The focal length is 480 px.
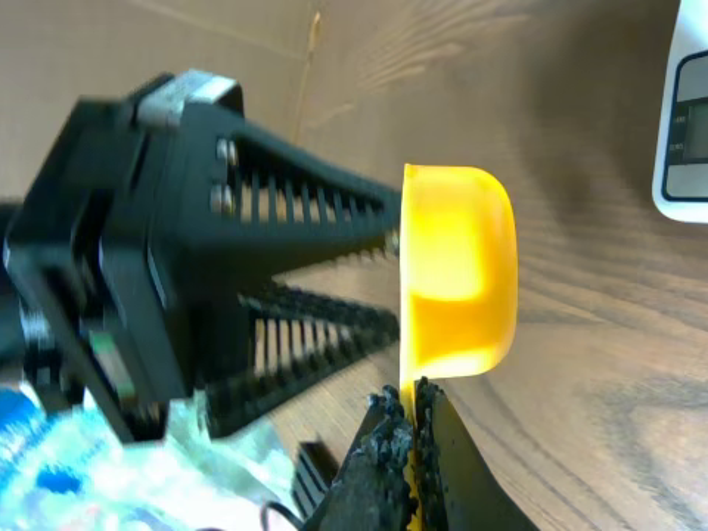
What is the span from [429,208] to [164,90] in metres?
0.101

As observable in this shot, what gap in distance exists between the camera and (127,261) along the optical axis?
0.108 m

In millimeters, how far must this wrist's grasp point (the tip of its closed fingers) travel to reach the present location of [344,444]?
393

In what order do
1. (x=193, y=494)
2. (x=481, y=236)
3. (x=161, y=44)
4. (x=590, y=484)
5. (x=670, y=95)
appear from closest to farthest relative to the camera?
(x=481, y=236) → (x=670, y=95) → (x=590, y=484) → (x=161, y=44) → (x=193, y=494)

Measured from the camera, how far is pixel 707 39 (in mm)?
165

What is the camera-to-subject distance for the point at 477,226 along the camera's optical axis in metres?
0.103

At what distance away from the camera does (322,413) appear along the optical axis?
1.738 feet

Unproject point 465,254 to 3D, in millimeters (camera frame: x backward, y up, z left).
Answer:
(-102, 2, -24)

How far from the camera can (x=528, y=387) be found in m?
0.252

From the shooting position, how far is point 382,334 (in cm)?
19.3

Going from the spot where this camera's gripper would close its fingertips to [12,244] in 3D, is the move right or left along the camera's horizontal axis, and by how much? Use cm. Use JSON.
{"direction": "left", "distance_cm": 8.0}

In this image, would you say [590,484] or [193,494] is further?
[193,494]

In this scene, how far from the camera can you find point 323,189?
0.152 m

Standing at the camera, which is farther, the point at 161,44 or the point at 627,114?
the point at 161,44

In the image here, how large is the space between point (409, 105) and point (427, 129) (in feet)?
0.172

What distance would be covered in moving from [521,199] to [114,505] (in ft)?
2.823

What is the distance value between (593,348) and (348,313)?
118 millimetres

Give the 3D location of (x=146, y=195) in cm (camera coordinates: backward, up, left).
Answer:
(-11.5, 1.6, 4.8)

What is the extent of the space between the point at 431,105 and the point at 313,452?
1.196ft

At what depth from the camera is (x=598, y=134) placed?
0.765 feet

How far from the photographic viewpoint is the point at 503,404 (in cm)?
26.8

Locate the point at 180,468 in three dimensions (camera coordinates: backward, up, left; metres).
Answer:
(-0.861, -0.353, 0.299)

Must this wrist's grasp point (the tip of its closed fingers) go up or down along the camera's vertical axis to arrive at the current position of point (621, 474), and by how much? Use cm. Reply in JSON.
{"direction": "down", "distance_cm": 5.5}

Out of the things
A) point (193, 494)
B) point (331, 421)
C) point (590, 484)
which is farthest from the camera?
point (193, 494)

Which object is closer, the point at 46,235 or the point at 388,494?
the point at 388,494

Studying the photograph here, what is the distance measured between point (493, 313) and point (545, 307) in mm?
167

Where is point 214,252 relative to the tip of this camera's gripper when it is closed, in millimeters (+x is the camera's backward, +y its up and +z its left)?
(-20, 37, 40)
